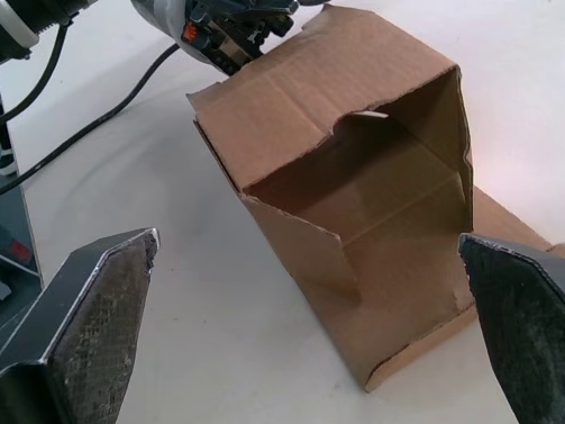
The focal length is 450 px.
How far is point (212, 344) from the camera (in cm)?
21.6
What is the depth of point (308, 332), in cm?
20.3
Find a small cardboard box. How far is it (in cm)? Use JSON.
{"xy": [374, 156], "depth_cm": 25.0}
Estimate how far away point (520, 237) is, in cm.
19.3
